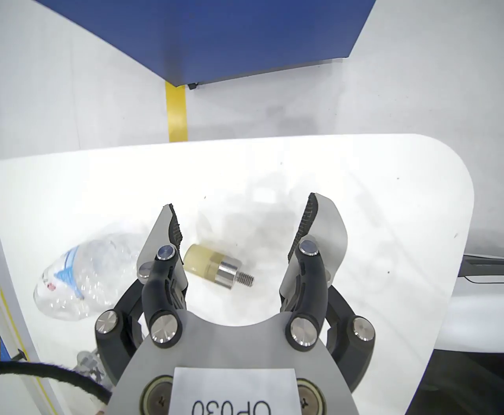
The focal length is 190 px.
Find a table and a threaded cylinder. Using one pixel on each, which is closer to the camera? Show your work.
Table: pixel (354, 177), depth ≈ 12.4 cm
Threaded cylinder: pixel (215, 267), depth ≈ 14.9 cm
Depths: 12.4 < 14.9
Closer: table
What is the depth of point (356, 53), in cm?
58.0
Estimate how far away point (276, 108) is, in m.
0.68
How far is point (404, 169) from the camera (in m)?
0.11
